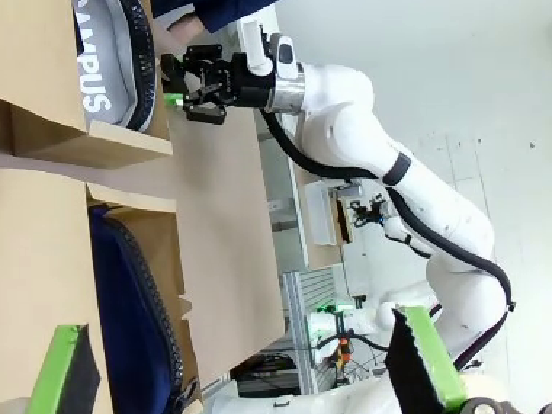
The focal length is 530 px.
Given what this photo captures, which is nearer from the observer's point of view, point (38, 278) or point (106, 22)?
point (38, 278)

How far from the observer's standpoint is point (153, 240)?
1.984 ft

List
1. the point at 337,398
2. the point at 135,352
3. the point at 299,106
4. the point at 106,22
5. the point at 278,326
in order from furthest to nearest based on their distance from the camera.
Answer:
the point at 278,326 → the point at 337,398 → the point at 299,106 → the point at 106,22 → the point at 135,352

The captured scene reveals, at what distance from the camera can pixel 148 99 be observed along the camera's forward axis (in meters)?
0.585

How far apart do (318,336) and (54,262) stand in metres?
2.159

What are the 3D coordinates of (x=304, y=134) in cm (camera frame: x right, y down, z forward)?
(4.7, -11.8, 85.2)

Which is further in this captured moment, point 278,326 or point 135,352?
point 278,326

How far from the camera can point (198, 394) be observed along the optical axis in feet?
1.902

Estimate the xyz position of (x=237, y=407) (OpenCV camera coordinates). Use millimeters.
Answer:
(-77, 437, 1093)

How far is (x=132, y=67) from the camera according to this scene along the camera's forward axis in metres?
0.579

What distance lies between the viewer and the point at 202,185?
0.903 metres

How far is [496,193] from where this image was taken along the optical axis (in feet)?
10.807

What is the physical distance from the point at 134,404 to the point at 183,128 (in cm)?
53.7

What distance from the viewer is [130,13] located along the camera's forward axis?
578 mm

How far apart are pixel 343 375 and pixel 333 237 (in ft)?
2.361

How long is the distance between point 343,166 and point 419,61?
3035 millimetres

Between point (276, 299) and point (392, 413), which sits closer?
point (392, 413)

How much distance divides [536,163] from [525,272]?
0.719m

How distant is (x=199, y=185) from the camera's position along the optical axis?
2.929 ft

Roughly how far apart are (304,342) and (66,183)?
1979mm

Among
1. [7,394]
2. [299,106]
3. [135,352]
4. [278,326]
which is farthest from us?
[278,326]

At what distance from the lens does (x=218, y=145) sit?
3.374 feet

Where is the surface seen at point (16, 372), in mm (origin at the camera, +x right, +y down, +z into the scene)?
(-169, 112, 309)
